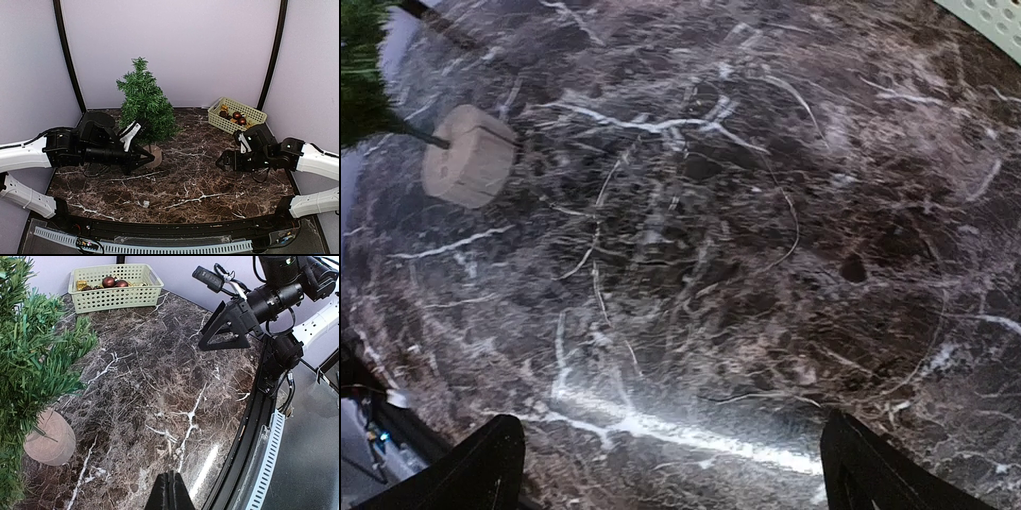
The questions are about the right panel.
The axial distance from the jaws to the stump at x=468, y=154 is 22.3cm.
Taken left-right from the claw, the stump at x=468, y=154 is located 17.7cm to the left.
